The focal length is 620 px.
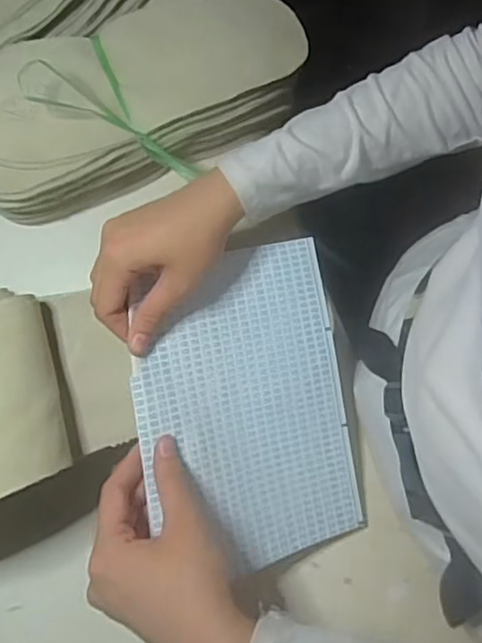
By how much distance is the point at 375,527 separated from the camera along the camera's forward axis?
0.467m

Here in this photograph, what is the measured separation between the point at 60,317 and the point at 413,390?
25.1cm

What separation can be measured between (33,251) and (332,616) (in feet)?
1.176

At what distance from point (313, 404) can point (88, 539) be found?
187 mm

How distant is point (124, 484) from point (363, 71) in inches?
55.44

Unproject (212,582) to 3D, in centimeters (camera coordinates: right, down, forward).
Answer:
(-1.3, 13.2, 36.6)

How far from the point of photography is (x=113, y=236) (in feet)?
1.268

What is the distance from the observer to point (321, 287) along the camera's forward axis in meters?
0.449

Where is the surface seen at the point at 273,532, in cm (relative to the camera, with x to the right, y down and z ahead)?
(2.4, 13.1, 44.2)

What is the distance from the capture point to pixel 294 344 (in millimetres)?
446

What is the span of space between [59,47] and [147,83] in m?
0.074

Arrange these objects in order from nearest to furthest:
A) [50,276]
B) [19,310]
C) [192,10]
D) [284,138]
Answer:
1. [284,138]
2. [19,310]
3. [192,10]
4. [50,276]

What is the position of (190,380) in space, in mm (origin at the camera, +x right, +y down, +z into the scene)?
(-32, 34, 428)

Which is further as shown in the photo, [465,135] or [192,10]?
[192,10]

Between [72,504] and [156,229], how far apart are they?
0.225 m

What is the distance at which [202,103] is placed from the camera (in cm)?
46.1

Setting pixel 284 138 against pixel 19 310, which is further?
pixel 19 310

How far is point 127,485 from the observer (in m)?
0.403

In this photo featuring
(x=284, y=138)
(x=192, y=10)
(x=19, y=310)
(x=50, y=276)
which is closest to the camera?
(x=284, y=138)

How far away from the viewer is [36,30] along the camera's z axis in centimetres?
50.2

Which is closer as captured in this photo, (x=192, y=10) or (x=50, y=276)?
(x=192, y=10)

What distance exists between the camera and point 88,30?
0.527 m

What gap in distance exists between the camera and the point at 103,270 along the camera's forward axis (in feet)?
1.290
